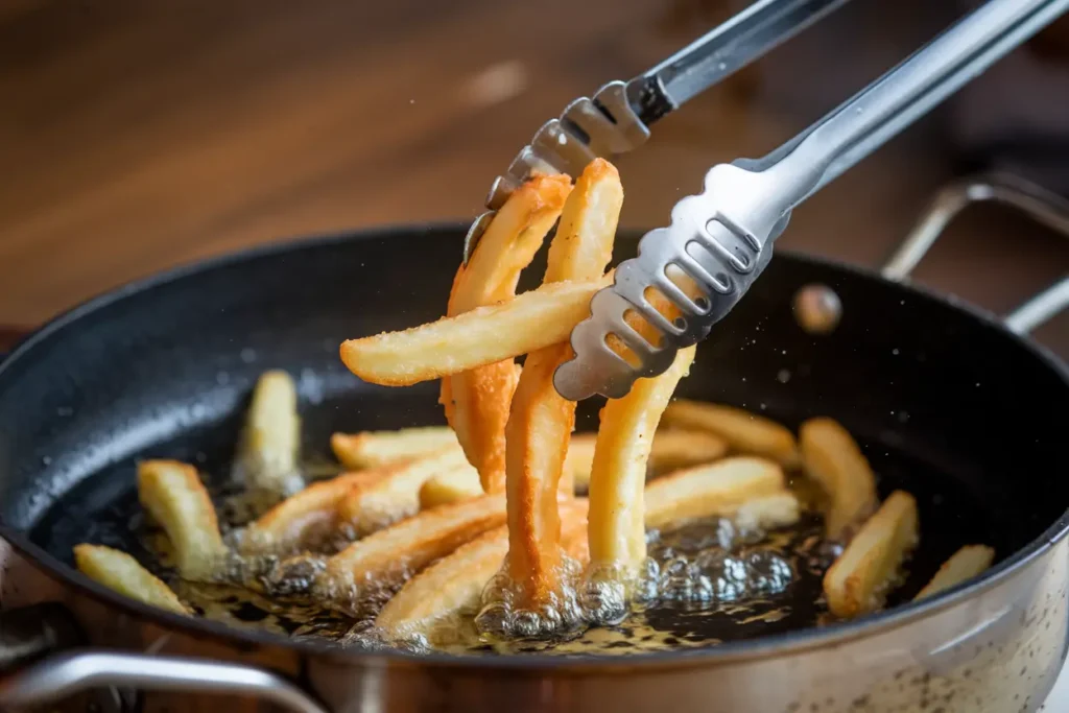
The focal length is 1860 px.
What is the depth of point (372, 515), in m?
0.508
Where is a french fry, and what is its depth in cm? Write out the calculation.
Location: (541, 397)
Edge pixels: (525, 605), (595, 160)
Span in pixels = √((595 − 525)² + (605 − 160)²) = 450 px
Physical span ≈ 10.5 cm
Distance = focal length × physical span / span in pixels = 1860 × 10.5 / 450 = 43.4 cm
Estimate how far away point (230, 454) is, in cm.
56.6
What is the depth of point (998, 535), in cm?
52.3
